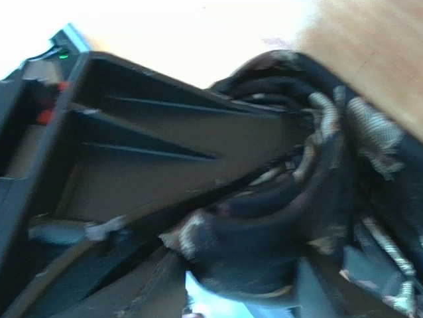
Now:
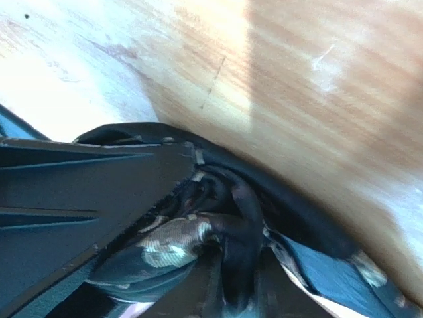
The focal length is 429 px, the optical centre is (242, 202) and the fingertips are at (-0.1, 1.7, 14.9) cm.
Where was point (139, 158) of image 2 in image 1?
[262, 118]
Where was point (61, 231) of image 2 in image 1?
[182, 163]
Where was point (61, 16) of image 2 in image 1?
[244, 13]
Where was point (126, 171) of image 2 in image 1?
[250, 126]
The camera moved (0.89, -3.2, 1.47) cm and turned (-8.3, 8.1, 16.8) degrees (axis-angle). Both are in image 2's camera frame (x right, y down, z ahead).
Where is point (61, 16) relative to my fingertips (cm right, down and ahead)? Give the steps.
Same point in image 1: (244, 13)
Lens distortion: small
Without the rotation = (244, 13) rotated by (8.3, -8.1, -16.8) degrees = (111, -53)
Disparity in y = -53 - 16 = -69 px
Pixels from centre = -53 - 202 = -255 px
Depth = (focal length * move down - pixels from centre * move ahead) / disparity = (429 * (-3.2) - (-255) * 1.47) / (-69) = (-1372.8 - (-374.85)) / (-69) = -997.95 / (-69) = 14.5 cm
Right of the camera = (x - centre x) * depth / focal length = (61 - 242) * 14.5 / 429 = -6.1 cm
Down from the camera = (y - centre y) * depth / focal length = (16 - 202) * 14.5 / 429 = -6.3 cm
Offset = (right, down, depth) - fingertips = (-6.1, -6.3, 14.5) - (-0.1, 1.7, 14.9) = (-6.0, -8.0, -0.4) cm
Would closing now pinch that exact spot? no
